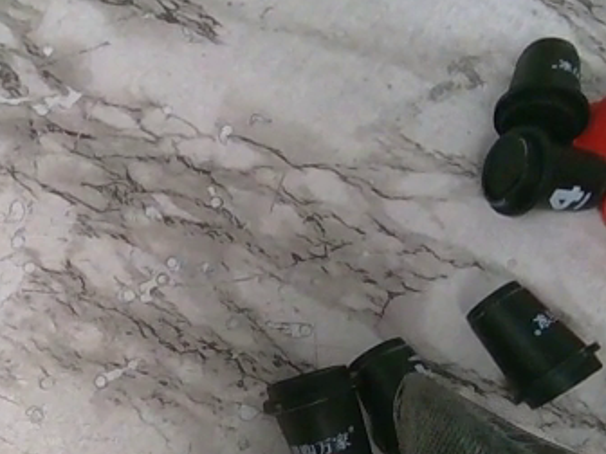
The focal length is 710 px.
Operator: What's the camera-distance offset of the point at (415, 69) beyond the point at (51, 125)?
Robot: 1.8 inches
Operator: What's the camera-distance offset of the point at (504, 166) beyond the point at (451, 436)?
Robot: 7.4 inches
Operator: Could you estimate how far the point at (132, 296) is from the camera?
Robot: 10.8 inches
